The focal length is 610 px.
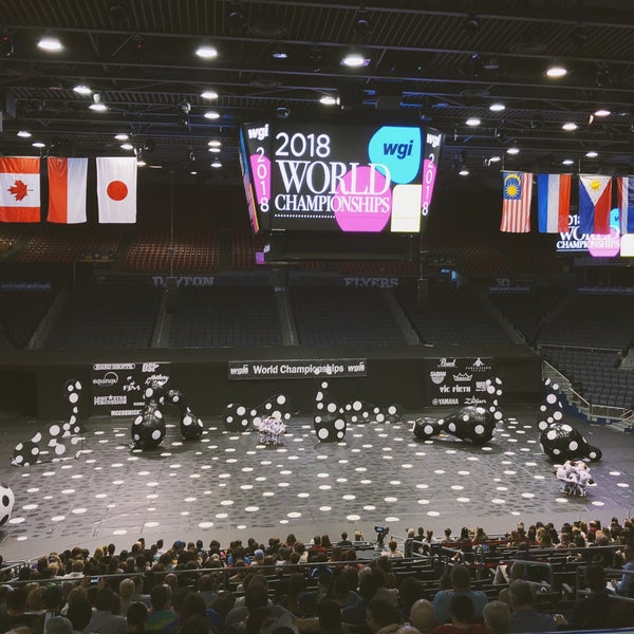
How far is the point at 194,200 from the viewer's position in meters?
32.7

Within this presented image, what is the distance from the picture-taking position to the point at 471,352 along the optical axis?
25.1 meters

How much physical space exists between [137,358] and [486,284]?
18670mm

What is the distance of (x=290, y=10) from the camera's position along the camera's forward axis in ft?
31.0

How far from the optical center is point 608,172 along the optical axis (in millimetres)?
20281

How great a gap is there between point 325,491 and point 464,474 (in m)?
3.93

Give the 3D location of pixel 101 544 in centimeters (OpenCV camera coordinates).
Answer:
(-411, 435, 1166)

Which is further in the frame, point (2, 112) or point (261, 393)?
point (261, 393)

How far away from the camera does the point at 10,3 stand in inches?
350

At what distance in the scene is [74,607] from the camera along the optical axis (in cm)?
466

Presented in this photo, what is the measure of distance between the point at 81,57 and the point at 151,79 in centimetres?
143

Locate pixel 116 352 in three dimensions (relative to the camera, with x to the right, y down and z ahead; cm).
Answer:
(-764, 135, 2330)

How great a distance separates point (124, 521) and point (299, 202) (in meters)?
7.56

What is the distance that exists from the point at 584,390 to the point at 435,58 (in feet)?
54.7

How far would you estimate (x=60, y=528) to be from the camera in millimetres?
12367

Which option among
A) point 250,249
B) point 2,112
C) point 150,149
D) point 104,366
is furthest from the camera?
point 250,249

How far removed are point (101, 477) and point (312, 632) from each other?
12.5 metres

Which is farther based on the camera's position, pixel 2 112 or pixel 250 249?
pixel 250 249

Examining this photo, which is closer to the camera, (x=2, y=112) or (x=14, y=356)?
(x=2, y=112)

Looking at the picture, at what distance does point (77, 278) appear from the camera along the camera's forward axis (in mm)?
29203

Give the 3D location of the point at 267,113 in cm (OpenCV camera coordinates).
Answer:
(-89, -367, 1102)

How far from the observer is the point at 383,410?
2350cm

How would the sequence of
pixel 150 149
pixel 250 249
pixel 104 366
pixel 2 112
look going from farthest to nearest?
1. pixel 250 249
2. pixel 104 366
3. pixel 150 149
4. pixel 2 112
